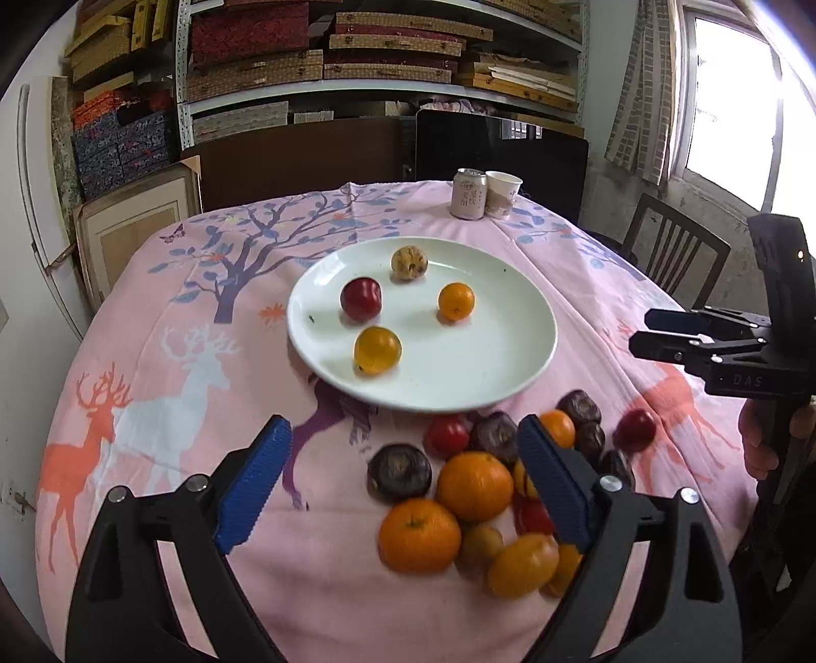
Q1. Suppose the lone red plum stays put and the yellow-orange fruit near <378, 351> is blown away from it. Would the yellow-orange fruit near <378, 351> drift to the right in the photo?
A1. No.

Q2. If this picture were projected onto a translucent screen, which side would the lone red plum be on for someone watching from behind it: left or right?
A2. Left.

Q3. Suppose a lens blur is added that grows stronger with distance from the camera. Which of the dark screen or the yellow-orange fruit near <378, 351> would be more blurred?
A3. The dark screen.

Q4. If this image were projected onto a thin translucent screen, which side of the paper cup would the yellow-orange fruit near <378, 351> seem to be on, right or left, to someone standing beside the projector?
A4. Left.

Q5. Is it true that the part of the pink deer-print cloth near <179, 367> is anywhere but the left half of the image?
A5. No.

